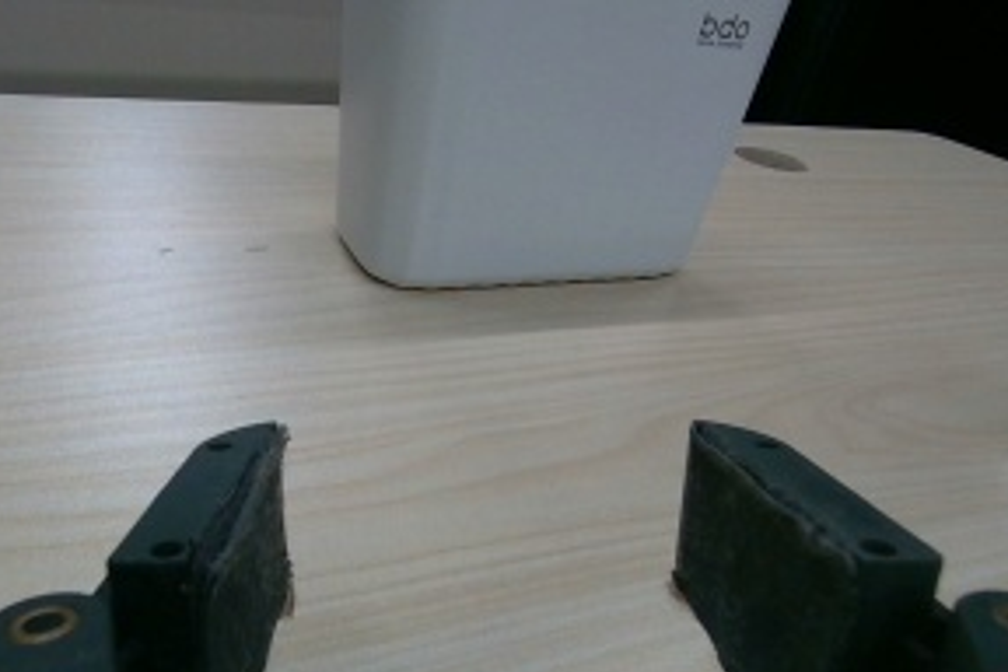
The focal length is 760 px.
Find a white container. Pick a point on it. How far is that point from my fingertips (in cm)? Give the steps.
Where the fingertips would meet: at (488, 470), depth ≈ 11.4 cm
White container: at (544, 113), depth ≈ 24.7 cm
Ahead = object depth - fingertip depth = 24.7 - 11.4 = 13.3 cm
Right of the fingertips ≈ 3.0 cm
Down from the fingertips ≈ -10.7 cm
Total distance = sqrt(ahead^2 + right^2 + down^2) = sqrt(13.3^2 + 3.0^2 + (-10.7)^2) = 17.3 cm
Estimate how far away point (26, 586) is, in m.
0.151
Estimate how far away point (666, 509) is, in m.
0.198
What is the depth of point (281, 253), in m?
0.289
